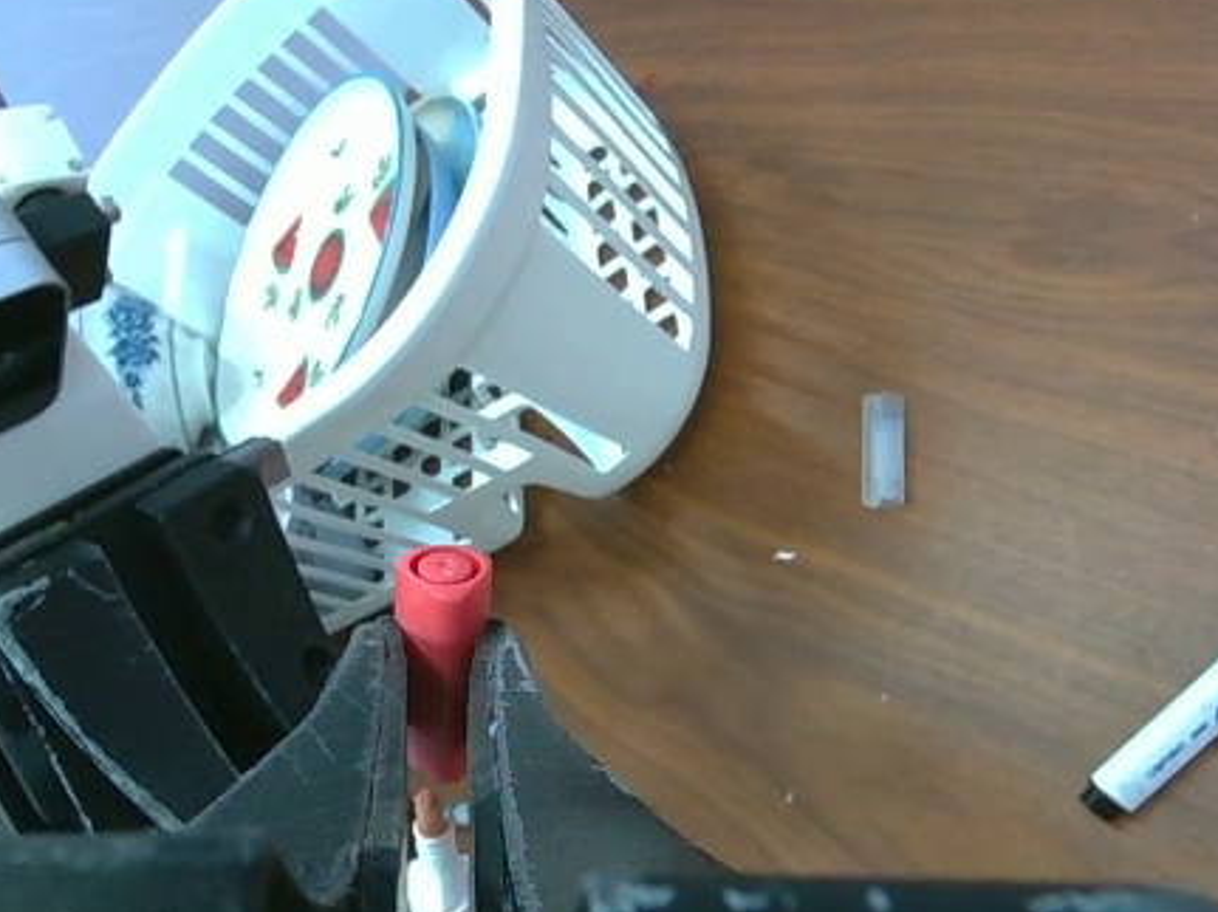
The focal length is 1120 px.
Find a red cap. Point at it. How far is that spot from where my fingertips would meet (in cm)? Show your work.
Where the fingertips would meet: at (441, 651), depth ≈ 14.9 cm
Red cap: at (445, 583), depth ≈ 13.7 cm
Forward = object depth − fingertip depth = 13.7 − 14.9 = -1.2 cm
Right of the fingertips ≈ 0.1 cm
Down from the fingertips ≈ -1.0 cm
Distance = √(forward² + right² + down²) = √((-1.2)² + 0.1² + (-1.0)²) = 1.6 cm
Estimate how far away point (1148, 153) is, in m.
0.362
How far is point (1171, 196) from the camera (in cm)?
35.2
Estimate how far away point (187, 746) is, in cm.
19.4
